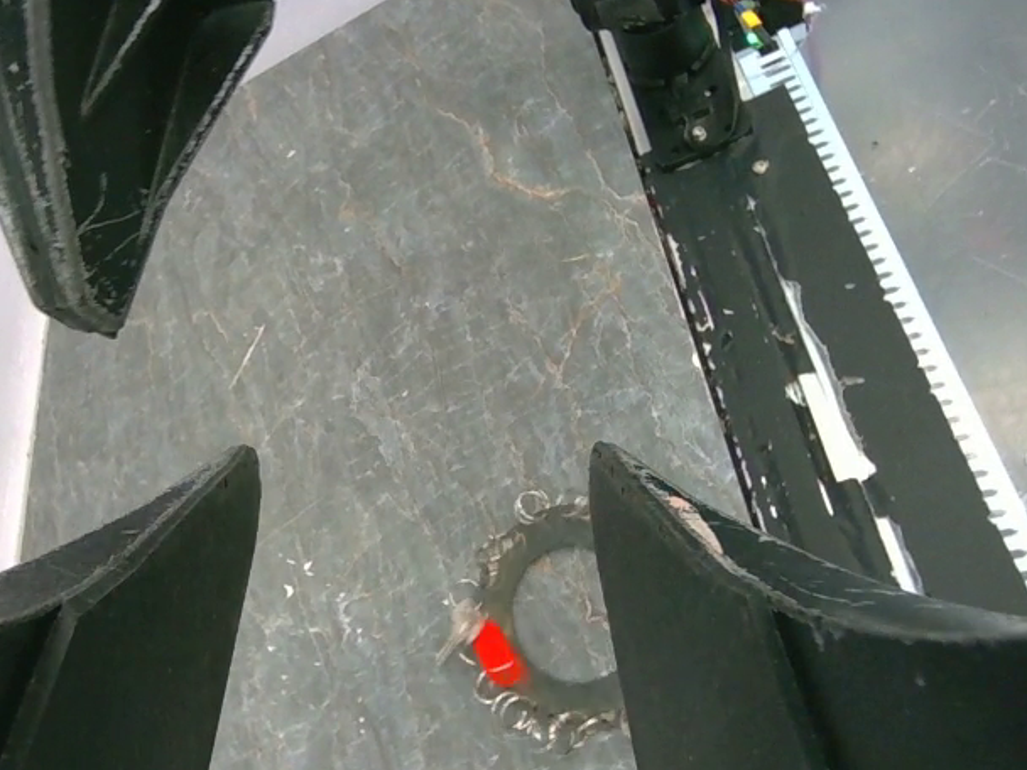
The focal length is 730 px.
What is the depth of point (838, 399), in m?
0.439
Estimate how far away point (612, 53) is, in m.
0.616
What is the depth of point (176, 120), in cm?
14.7
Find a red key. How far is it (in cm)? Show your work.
Pixel: (495, 656)
Endpoints: (480, 629), (513, 684)
Apparent size = √((513 - 480)² + (684 - 629)²) = 64 px
Physical size ≈ 4.1 cm
Distance from the camera = focal length × physical size / apparent size = 730 × 4.1 / 64 = 46.8 cm
